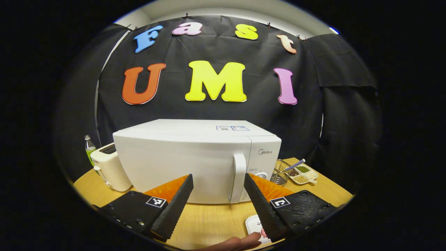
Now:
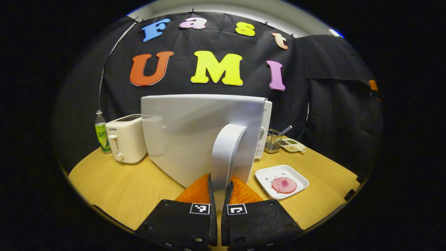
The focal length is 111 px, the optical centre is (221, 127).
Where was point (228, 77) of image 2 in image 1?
[229, 92]
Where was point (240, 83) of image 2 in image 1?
[243, 98]
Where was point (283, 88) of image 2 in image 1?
[294, 101]
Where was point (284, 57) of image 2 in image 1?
[293, 63]
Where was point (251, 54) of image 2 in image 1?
[256, 61]
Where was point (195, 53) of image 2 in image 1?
[189, 64]
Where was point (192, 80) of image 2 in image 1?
[187, 97]
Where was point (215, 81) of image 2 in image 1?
[213, 97]
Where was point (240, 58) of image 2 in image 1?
[243, 67]
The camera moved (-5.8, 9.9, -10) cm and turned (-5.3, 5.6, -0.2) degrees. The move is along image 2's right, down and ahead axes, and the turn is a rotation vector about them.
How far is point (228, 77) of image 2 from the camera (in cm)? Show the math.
In image 1: (229, 92)
Lens distortion: too large to triangulate
Estimated depth ≈ 67.2 cm
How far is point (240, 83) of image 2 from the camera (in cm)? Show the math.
In image 1: (243, 98)
Lens distortion: too large to triangulate
Estimated depth ≈ 69.4 cm
